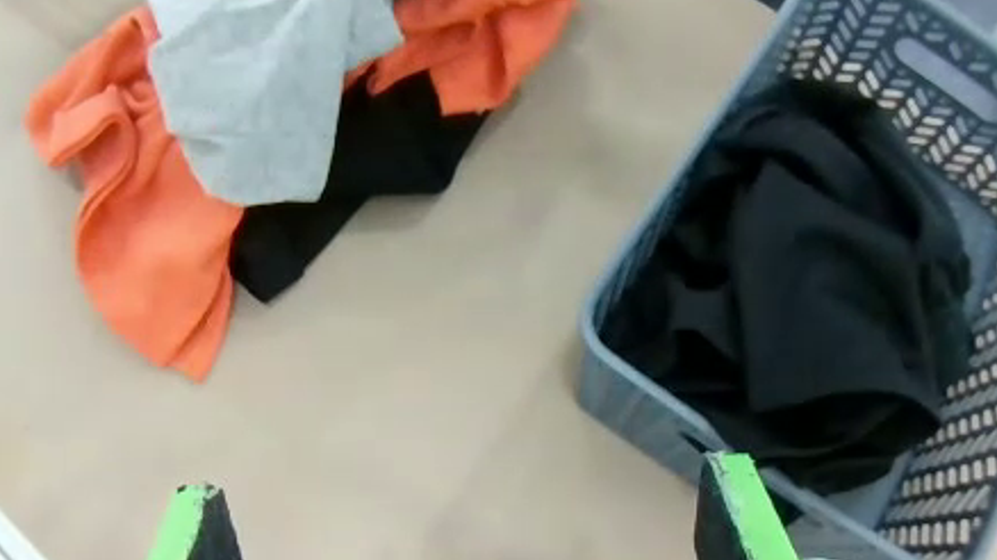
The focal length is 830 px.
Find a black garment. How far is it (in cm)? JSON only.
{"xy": [399, 149], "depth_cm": 48.4}
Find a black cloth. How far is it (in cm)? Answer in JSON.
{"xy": [793, 308], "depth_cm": 31.9}
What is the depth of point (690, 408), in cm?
35.2
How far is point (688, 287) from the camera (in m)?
0.36
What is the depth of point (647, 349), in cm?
37.4
